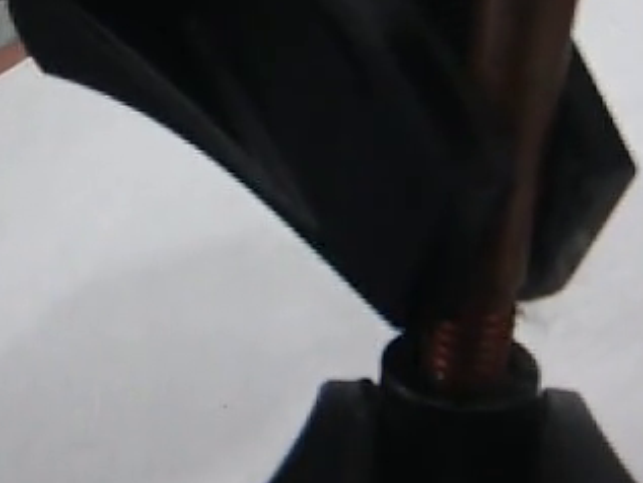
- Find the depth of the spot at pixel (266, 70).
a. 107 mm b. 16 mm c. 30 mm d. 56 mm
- a
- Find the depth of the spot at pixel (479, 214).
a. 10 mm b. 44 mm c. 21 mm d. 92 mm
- d
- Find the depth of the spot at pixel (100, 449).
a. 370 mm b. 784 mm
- a
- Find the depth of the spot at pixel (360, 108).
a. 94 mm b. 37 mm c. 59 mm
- a
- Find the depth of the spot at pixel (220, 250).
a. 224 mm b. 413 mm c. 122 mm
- b
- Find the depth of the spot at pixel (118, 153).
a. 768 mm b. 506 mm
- b
